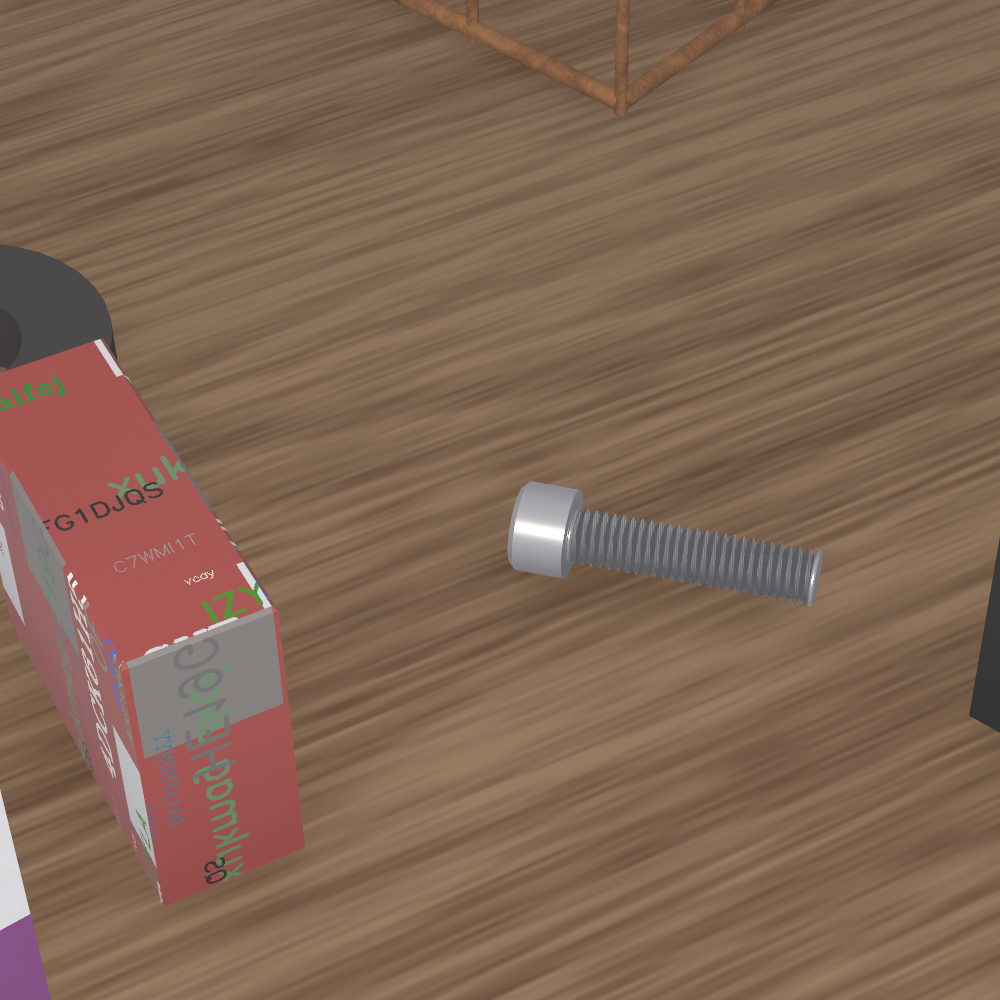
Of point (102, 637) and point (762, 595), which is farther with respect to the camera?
point (762, 595)

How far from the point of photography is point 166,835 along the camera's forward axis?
459 mm

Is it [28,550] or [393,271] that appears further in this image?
[393,271]

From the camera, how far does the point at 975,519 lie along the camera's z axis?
1.775 feet

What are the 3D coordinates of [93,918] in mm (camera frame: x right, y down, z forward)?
(-75, 77, 471)

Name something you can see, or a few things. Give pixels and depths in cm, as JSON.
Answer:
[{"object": "bolt", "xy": [649, 548], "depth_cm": 51.9}]

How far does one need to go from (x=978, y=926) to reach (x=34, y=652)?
0.190 m

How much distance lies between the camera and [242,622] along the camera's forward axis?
43.3 centimetres

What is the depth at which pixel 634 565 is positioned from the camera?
520mm

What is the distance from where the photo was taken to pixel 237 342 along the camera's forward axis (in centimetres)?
58.5

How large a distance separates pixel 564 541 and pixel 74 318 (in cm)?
12.5

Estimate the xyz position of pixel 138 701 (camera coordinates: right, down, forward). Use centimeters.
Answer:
(-6.1, 3.4, 43.3)

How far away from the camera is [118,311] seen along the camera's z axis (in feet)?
1.949

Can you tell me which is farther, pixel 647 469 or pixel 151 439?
pixel 647 469

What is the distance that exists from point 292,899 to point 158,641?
2.73 inches

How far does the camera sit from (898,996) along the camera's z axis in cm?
45.6

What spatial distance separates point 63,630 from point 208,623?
4.5 centimetres

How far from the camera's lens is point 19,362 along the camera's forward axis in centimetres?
55.3
